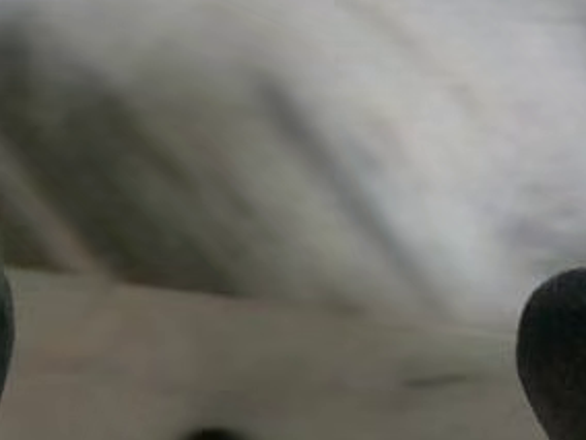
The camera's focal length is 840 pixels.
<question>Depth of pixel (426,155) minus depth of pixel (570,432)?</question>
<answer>About 597 mm.</answer>
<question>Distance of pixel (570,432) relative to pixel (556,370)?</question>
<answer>About 7 mm.</answer>
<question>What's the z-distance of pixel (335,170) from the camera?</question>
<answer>About 677 mm.</answer>
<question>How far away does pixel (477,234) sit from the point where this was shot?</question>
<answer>About 691 mm.</answer>
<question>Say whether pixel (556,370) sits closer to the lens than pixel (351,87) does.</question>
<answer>Yes.</answer>
